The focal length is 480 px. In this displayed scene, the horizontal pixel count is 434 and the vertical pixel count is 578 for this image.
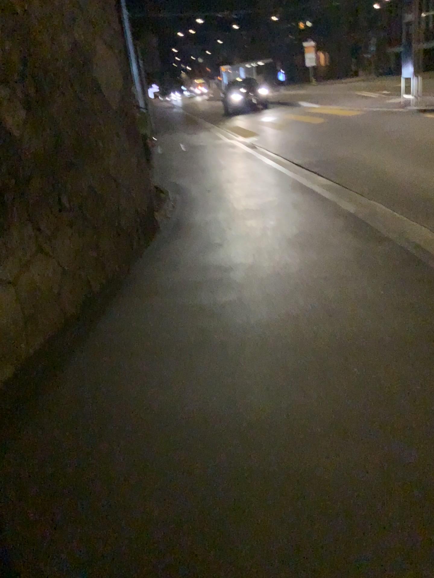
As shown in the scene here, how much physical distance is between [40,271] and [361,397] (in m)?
2.07

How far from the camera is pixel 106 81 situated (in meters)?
4.16

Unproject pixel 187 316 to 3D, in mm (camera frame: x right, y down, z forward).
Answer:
(-188, 222, 3197)

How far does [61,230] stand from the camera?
10.9 ft

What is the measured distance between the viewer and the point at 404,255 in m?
3.84

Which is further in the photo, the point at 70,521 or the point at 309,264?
the point at 309,264

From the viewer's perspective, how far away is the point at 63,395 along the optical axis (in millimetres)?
2498

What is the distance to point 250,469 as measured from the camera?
1.88 metres

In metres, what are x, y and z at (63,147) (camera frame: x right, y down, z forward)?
(-1.08, -0.96, 3.40)

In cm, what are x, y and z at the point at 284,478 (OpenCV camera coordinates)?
(26, 74, 182)

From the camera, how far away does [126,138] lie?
4.57 metres

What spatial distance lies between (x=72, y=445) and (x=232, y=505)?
2.64 feet

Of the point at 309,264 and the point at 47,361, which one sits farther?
the point at 309,264

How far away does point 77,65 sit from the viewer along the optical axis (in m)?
3.65

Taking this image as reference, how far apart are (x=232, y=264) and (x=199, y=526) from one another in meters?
2.56

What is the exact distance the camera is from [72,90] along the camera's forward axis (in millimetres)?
3557

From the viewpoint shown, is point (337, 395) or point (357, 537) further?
point (337, 395)

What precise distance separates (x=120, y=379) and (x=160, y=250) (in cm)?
217

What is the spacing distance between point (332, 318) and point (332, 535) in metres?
1.55

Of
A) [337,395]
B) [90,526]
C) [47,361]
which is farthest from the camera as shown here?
[47,361]

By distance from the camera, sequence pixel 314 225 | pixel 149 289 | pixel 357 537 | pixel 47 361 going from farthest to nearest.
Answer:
pixel 314 225
pixel 149 289
pixel 47 361
pixel 357 537

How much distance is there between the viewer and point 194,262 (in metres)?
4.18

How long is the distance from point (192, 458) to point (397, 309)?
5.51 ft
